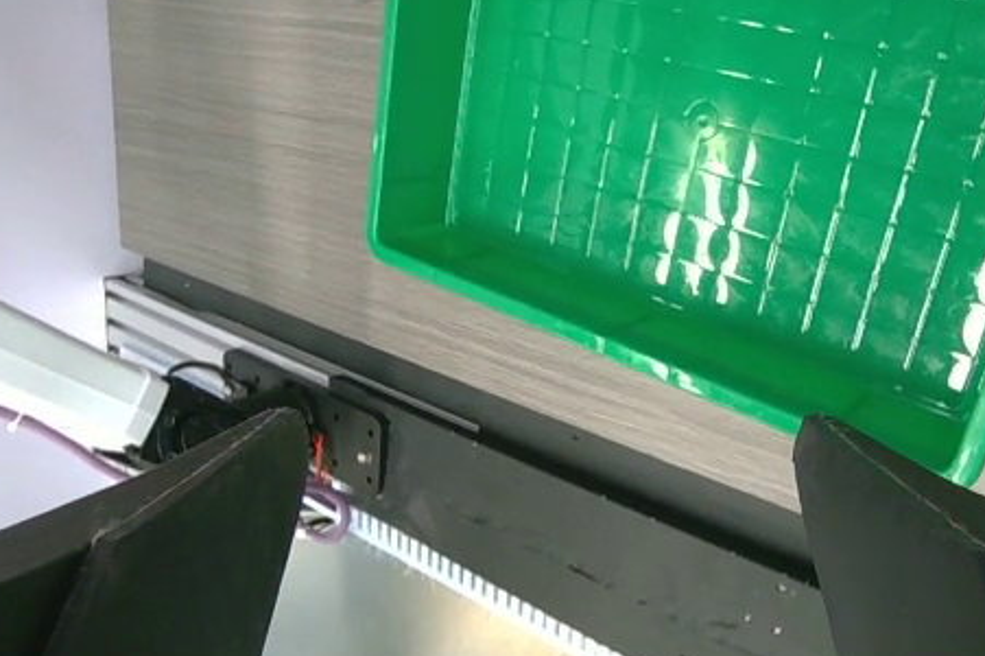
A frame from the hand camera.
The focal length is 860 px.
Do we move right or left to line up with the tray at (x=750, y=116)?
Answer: right
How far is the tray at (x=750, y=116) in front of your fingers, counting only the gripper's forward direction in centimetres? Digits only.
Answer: 28.1
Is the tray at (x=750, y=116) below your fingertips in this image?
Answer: no
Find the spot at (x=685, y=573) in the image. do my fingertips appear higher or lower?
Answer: higher
